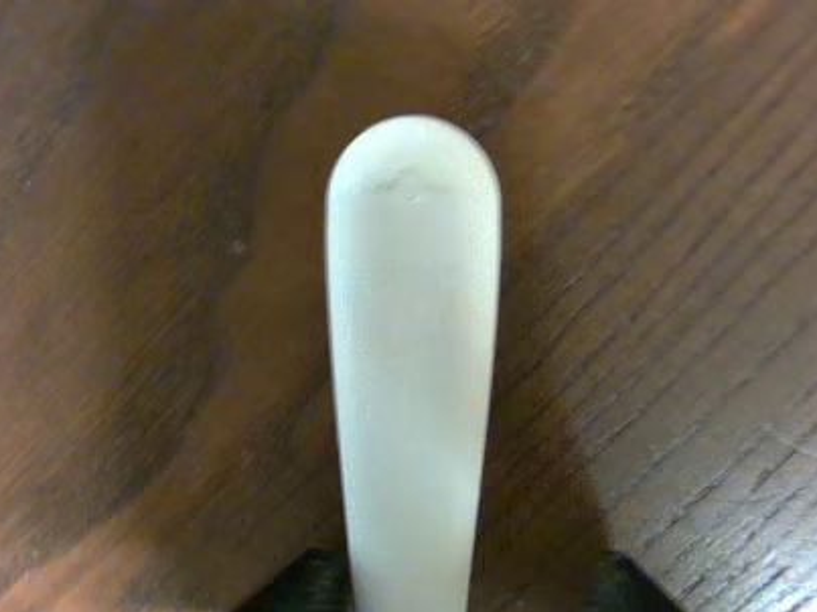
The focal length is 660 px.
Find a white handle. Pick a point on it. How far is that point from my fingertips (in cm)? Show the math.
Where the fingertips would meet: at (460, 603), depth ≈ 9.5 cm
White handle: at (412, 232), depth ≈ 7.6 cm
Forward = object depth - fingertip depth = 7.6 - 9.5 = -1.9 cm
Right of the fingertips ≈ -0.6 cm
Down from the fingertips ≈ -5.0 cm
Total distance = √(forward² + right² + down²) = √((-1.9)² + (-0.6)² + (-5.0)²) = 5.4 cm
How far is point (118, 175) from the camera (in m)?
0.09
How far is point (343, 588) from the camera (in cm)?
9.6
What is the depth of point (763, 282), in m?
0.09
